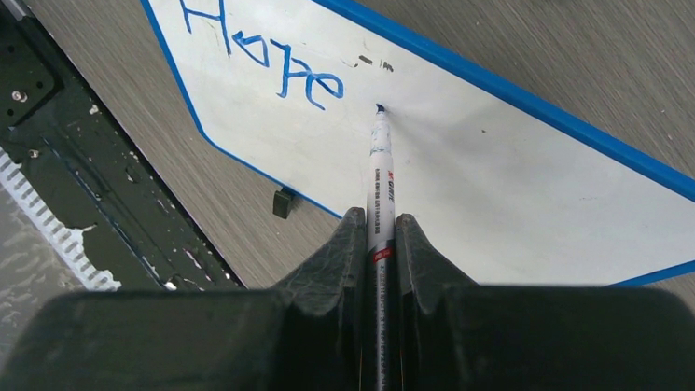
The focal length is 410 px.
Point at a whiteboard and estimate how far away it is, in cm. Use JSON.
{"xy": [542, 203], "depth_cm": 19.0}
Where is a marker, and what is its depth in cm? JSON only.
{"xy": [377, 274], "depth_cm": 11.9}
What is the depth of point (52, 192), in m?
0.379
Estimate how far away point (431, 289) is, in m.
0.080
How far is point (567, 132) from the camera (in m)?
0.147
